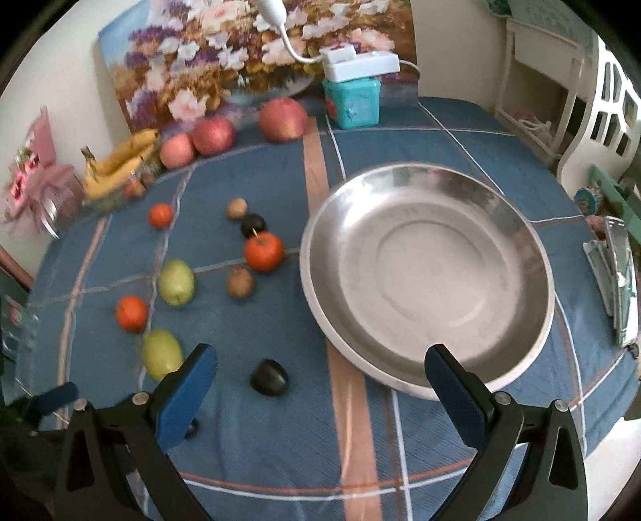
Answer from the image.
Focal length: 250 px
In the depth comparison of the spot at (517,330) and the spot at (135,194), the closer one is the spot at (517,330).
Between the spot at (188,259) and the spot at (517,330), the distance is thirty-three centimetres.
Of the spot at (249,233) and the spot at (424,264), the camera is closer to the spot at (424,264).
From the viewpoint of this photo, the spot at (188,259) is twenty-five centimetres away.
